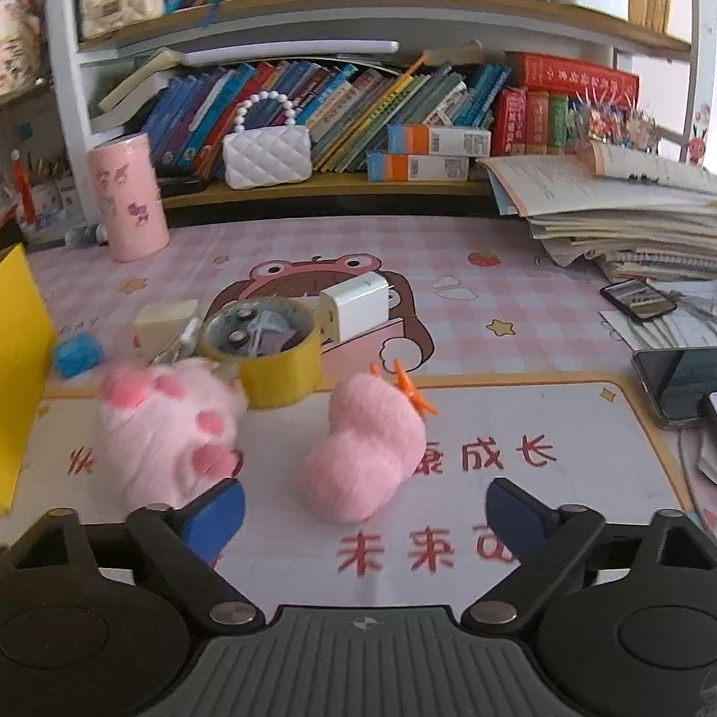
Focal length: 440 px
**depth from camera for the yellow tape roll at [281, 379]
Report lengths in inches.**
11.5 inches.

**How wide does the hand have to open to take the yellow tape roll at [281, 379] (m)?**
0.083 meters.

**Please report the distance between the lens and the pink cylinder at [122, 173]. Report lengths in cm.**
44.4 centimeters.

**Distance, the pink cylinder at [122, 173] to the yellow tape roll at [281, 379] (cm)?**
38.0 centimeters.

